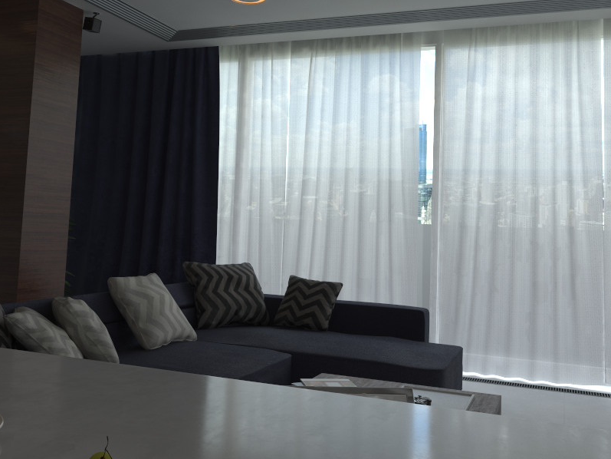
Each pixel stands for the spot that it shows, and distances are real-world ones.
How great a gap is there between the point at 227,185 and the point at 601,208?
9.65 feet

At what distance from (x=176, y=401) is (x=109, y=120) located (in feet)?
18.3

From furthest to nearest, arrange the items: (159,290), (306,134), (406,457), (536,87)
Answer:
1. (306,134)
2. (536,87)
3. (159,290)
4. (406,457)

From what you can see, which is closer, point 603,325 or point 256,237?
point 603,325

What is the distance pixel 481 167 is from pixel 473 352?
135cm

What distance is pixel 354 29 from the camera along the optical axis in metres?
5.13

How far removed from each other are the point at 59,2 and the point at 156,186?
187cm

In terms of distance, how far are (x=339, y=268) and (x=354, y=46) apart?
1804 mm

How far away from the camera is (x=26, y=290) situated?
452 centimetres

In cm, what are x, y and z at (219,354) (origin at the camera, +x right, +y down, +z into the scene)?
(-46, 66, 368)

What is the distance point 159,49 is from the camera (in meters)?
5.94

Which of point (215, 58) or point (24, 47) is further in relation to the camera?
point (215, 58)

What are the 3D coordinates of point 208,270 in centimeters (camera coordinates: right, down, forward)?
(-67, 28, 471)

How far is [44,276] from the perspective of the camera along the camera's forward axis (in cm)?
467

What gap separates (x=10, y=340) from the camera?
9.42 feet

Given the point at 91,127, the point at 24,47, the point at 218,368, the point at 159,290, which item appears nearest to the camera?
the point at 218,368

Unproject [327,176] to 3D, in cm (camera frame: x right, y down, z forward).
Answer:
(18, -43, 554)

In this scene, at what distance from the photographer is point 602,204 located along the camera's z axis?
186 inches

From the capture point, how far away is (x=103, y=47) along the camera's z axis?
5946mm

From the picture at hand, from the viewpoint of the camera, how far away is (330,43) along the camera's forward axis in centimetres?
553

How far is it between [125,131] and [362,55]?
2289mm

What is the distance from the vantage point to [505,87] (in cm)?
495

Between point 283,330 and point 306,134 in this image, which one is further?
point 306,134
